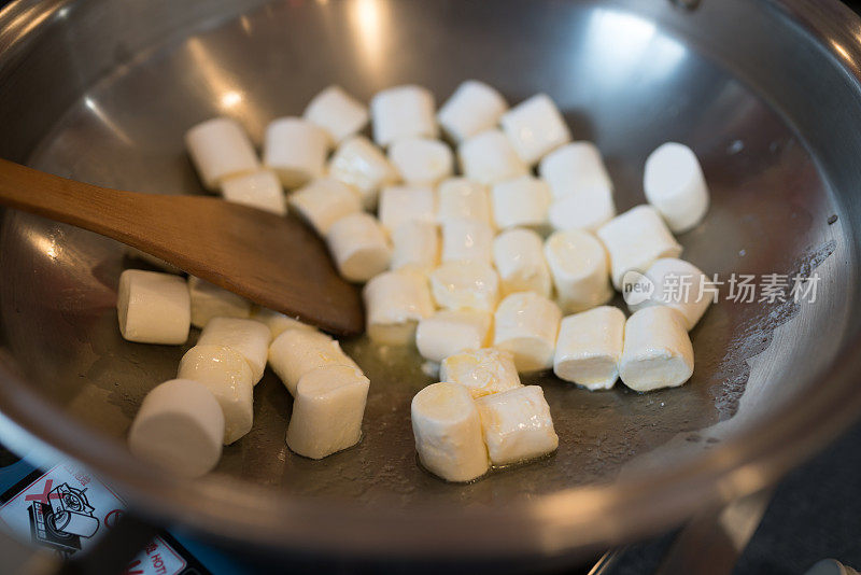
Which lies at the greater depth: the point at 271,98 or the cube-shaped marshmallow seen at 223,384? point at 271,98
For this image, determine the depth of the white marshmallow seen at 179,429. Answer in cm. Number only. 24.5
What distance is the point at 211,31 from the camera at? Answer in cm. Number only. 34.5
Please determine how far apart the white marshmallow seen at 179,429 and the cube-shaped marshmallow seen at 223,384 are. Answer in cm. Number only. 3.0
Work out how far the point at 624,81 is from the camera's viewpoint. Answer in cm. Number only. 34.5
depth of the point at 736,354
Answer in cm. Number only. 28.3
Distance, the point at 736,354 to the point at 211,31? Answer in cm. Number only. 20.7
